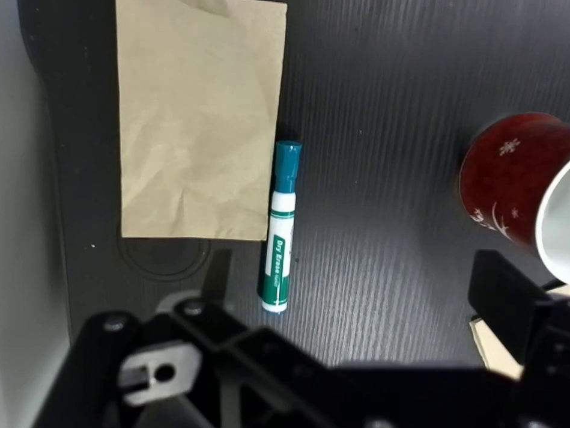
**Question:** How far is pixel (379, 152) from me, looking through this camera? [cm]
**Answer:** 32.5 cm

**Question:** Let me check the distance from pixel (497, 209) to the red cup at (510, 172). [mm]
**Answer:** 27 mm

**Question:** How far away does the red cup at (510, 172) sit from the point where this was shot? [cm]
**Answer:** 28.2 cm

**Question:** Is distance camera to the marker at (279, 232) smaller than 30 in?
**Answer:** yes

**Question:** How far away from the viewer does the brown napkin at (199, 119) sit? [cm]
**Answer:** 30.3 cm

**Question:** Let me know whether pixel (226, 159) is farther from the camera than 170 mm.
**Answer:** yes

